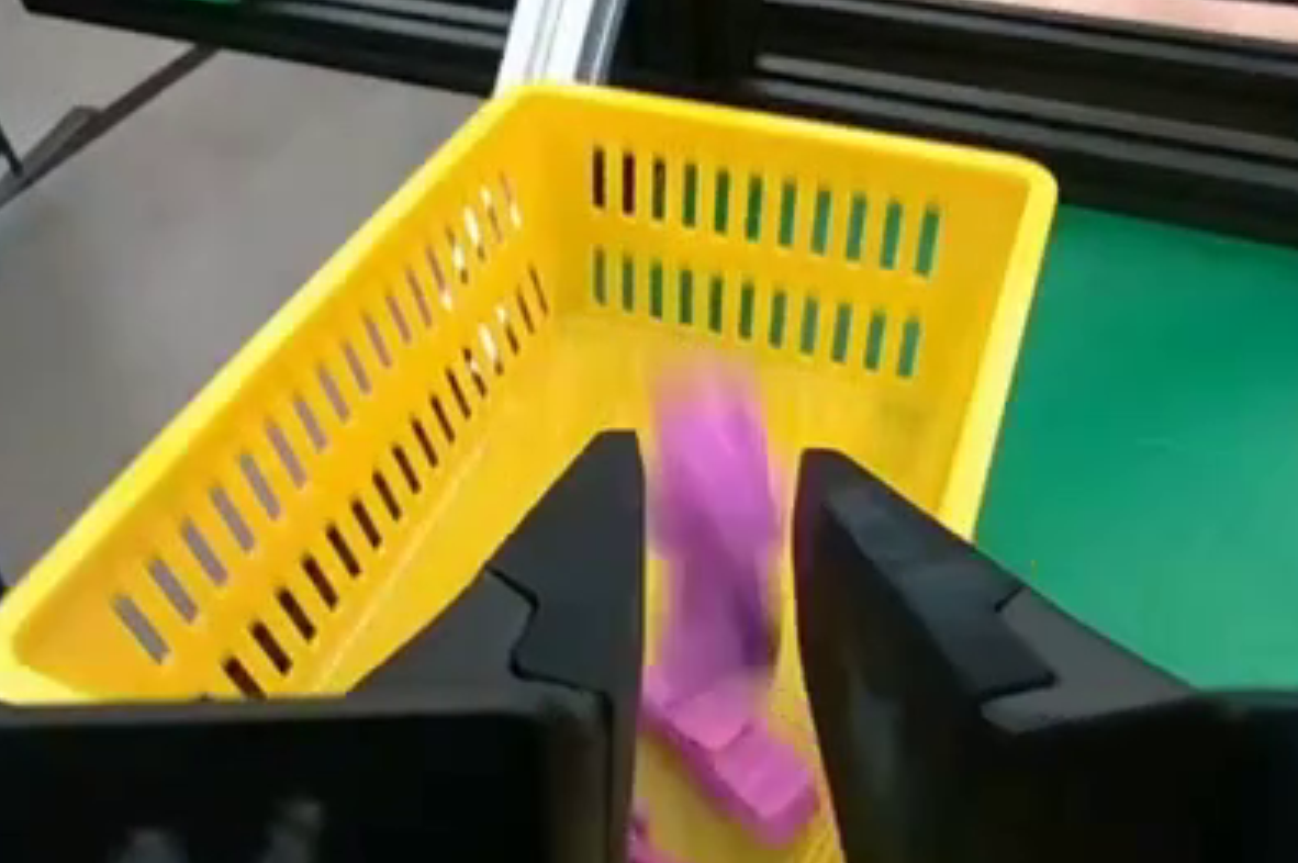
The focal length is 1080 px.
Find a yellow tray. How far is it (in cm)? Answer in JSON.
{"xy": [627, 228], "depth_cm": 22.1}
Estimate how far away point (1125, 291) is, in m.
0.245
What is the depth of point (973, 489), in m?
0.136
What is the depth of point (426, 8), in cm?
36.9
